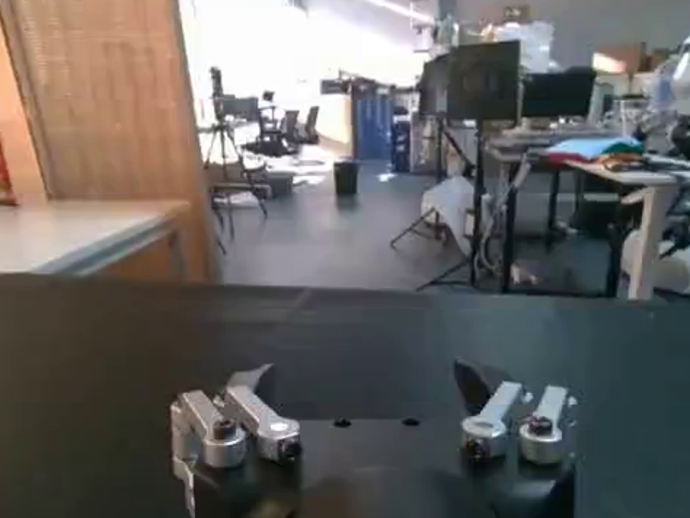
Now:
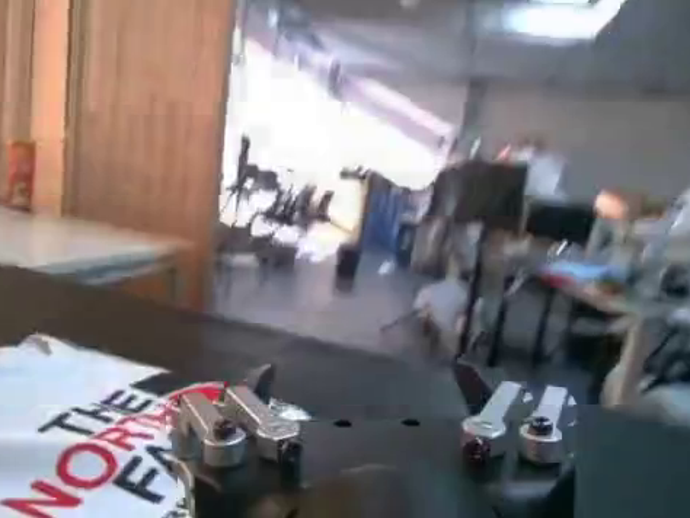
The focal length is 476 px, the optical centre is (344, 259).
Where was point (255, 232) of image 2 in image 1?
[247, 165]
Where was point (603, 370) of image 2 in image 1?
[620, 235]
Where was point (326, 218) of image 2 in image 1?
[316, 138]
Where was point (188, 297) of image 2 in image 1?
[194, 258]
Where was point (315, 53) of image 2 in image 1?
out of view
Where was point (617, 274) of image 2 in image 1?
[624, 144]
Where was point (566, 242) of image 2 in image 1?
[567, 116]
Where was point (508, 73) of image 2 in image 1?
out of view
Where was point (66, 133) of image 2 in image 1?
[25, 110]
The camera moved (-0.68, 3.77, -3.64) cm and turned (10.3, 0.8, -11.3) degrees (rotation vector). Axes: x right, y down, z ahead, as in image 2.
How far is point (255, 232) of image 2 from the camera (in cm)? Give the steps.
Same point in image 1: (247, 165)
Lens distortion: small
Without the rotation = (247, 165) rotated by (-10.3, -0.8, 11.3) degrees = (254, 234)
Disparity in y = 234 − 232 = 2 px, too small to triangulate
Depth by eye ≈ 528.8 cm
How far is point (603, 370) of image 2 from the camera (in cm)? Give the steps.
Same point in image 1: (620, 235)
Lens distortion: small
Without the rotation = (620, 235) rotated by (-10.3, -0.8, 11.3) degrees = (607, 375)
Disparity in y = 375 − 370 = 5 px, too small to triangulate
Depth by eye ≈ 231.8 cm
